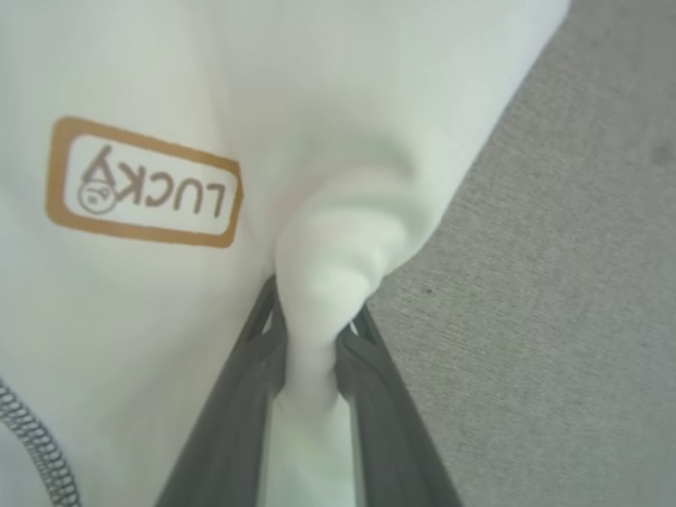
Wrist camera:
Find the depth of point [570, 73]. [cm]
about 15.0cm

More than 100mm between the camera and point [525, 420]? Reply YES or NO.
YES

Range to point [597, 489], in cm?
about 18.4cm

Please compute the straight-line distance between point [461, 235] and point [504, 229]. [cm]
about 1.8cm

